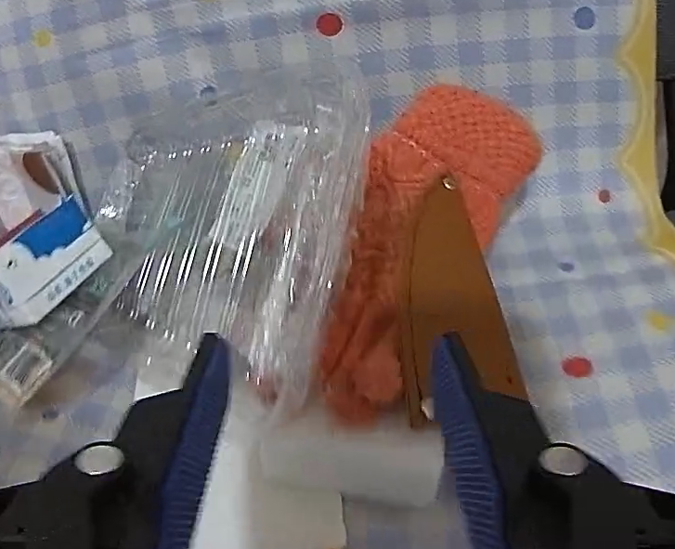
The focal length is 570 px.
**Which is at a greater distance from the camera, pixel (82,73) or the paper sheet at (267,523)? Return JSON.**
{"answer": "pixel (82,73)"}

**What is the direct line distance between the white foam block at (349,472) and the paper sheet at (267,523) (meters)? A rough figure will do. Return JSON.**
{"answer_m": 0.04}

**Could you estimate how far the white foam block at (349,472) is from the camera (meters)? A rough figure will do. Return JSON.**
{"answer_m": 0.21}

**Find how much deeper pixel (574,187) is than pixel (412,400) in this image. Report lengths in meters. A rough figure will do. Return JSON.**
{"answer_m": 0.15}

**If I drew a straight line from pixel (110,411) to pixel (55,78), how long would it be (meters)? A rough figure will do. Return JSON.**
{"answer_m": 0.21}

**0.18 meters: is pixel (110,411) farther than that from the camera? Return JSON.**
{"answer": true}

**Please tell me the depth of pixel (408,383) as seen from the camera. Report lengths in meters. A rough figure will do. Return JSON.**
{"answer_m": 0.21}

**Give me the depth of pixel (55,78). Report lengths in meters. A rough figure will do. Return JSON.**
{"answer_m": 0.31}

